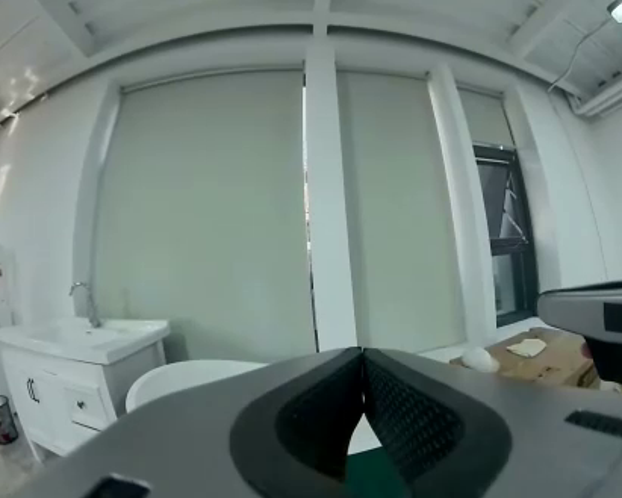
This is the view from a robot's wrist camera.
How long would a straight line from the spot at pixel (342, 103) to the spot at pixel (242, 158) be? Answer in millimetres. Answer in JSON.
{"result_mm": 801}

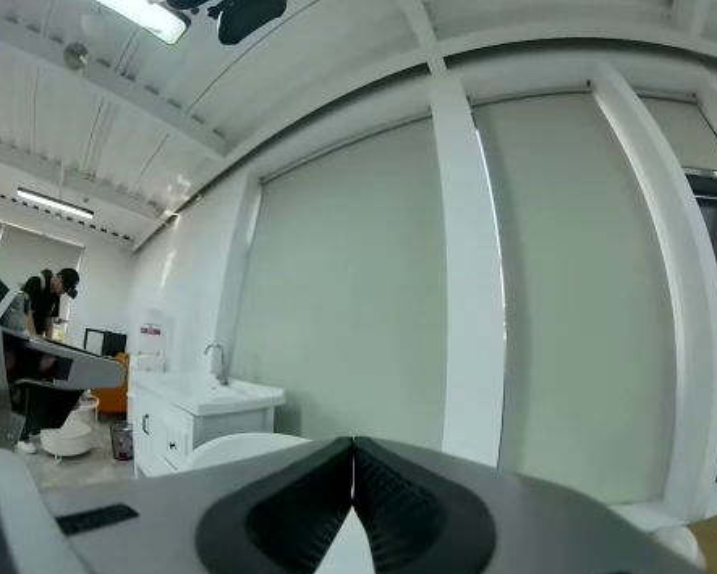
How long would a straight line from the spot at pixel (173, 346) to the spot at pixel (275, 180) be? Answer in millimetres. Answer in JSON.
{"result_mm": 1830}

